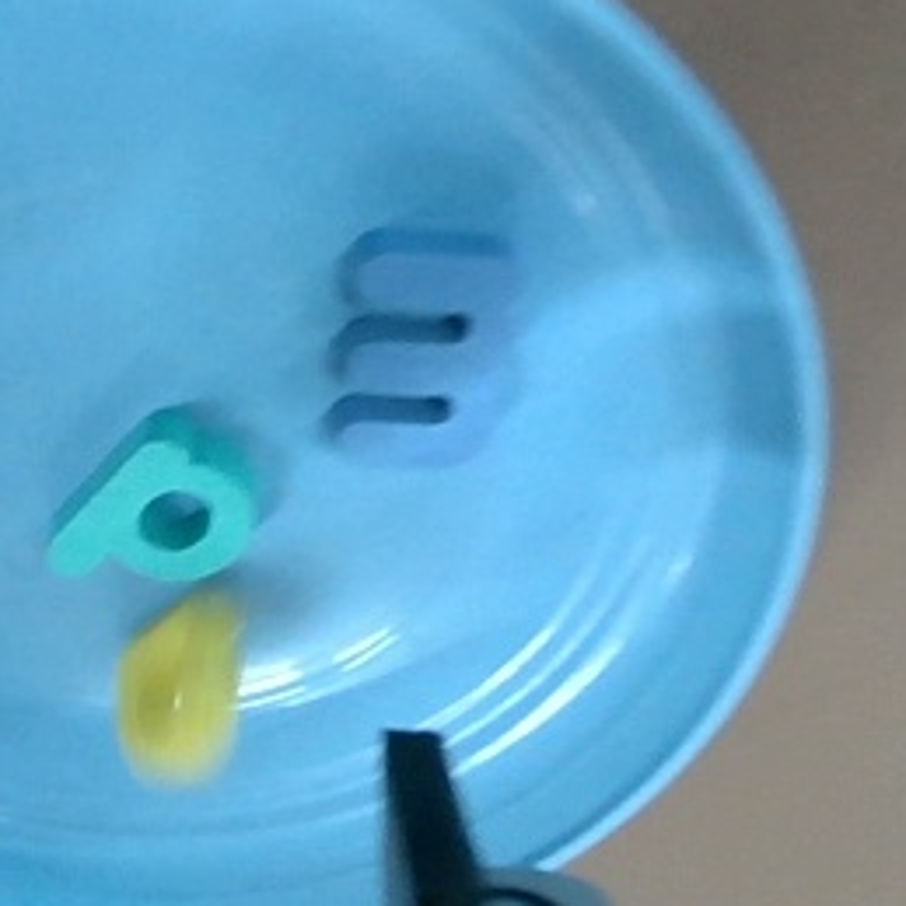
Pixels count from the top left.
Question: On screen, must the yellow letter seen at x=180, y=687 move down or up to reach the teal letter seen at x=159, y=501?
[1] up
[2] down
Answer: 1

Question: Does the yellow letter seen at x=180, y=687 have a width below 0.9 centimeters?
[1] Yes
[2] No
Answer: 2

